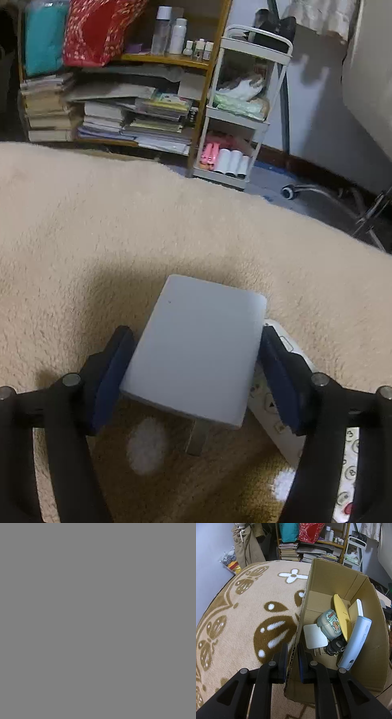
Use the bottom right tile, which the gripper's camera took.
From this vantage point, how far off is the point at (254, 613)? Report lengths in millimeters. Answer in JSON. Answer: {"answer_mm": 229}
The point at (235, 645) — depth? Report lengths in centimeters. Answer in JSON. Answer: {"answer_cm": 19.0}
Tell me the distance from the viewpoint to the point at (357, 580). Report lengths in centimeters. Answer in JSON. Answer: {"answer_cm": 17.7}
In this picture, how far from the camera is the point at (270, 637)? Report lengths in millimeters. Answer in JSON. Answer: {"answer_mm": 198}
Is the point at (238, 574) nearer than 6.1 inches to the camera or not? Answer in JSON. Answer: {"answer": false}
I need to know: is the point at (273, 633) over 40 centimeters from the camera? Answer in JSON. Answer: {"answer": false}
